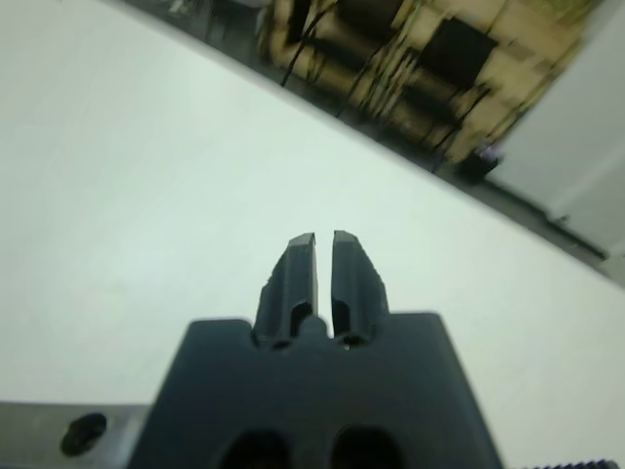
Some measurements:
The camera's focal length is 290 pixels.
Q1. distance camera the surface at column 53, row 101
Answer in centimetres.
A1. In camera coordinates, the surface at column 53, row 101 has a depth of 28.1 centimetres.

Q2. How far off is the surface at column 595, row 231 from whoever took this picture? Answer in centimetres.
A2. The distance from the camera to the surface at column 595, row 231 is 216.0 centimetres.

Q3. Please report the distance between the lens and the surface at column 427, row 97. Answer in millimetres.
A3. Along the camera's viewing axis, the surface at column 427, row 97 is 1877 millimetres out.

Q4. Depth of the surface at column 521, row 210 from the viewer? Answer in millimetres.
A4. The surface at column 521, row 210 has a depth from the camera of 2304 millimetres.

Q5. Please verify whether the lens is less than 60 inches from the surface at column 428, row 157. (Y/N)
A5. N.

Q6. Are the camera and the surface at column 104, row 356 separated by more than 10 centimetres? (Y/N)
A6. Y.

